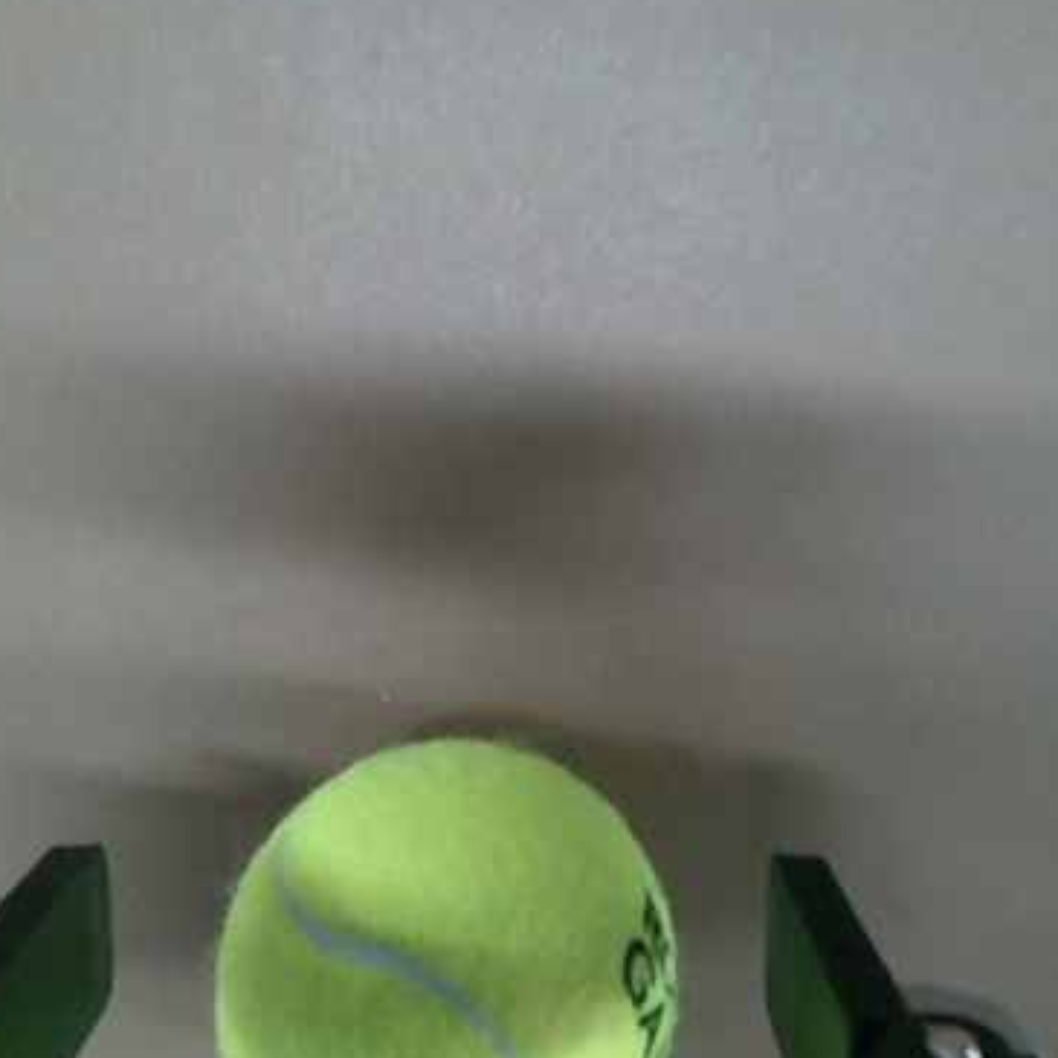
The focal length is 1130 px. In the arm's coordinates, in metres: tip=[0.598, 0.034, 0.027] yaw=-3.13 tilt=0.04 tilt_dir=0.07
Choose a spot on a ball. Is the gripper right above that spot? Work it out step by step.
Ball: pixel (447, 960)
Going straight down, the gripper lands at: (449, 882)
Gap right in the image ≈ 0.001 m
Gap up in the image ≈ 0.000 m
Image right, in the arm's axes = (cos(yaw), sin(yaw)) = (cos(-3.13), sin(-3.13)) = (-1.000, -0.012)
Image up, in the arm's axes = (-sin(yaw), cos(yaw)) = (0.012, -1.000)
Move = gap right × image right + gap up × image up = 0.001 × (-1.000, -0.012) + 0.000 × (0.012, -1.000) = (-0.001, 0.000) m
Goal = tip + move = (0.598, 0.034) + (-0.001, 0.000) = (0.597, 0.034) m
Distance to move = √((-0.001)² + 0.000²) = 0.001 m
Lined up (within 0.02 m)? 0.001 < 0.02, so yes
